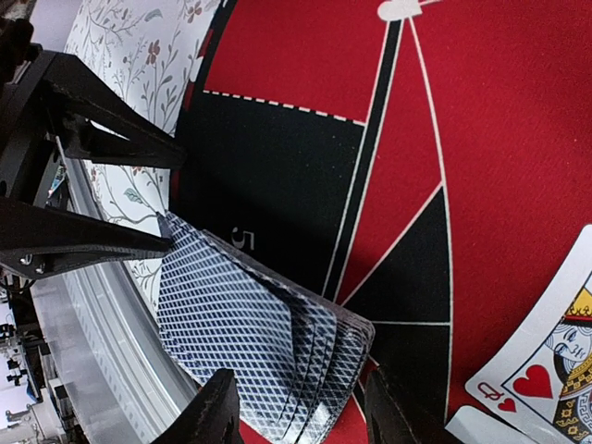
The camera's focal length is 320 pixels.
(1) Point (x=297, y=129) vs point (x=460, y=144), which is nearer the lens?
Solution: point (x=460, y=144)
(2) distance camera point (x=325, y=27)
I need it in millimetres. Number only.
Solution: 103
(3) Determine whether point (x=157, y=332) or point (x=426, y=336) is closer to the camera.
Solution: point (x=426, y=336)
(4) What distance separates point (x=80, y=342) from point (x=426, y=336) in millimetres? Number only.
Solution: 406
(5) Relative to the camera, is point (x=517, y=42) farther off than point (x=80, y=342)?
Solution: No
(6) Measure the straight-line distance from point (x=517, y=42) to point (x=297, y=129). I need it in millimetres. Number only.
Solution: 82
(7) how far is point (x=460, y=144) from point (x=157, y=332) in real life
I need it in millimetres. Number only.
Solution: 213
